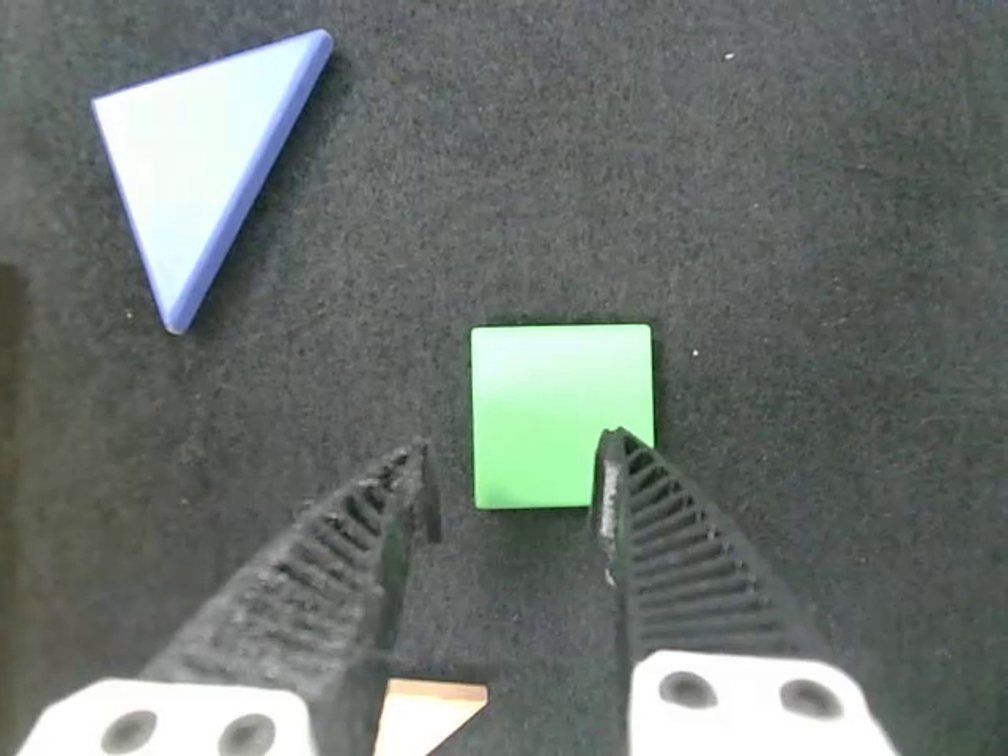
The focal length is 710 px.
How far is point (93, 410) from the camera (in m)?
0.147
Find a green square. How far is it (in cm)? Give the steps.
Pixel: (563, 413)
Edges: (561, 324), (565, 508)
Apparent size = √((565 − 561)² + (508 − 324)²) = 184 px
Actual size ≈ 3.6 cm
Depth = focal length × actual size / apparent size = 710 × 3.6 / 184 = 13.9 cm
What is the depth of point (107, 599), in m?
0.145
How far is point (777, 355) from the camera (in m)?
0.148
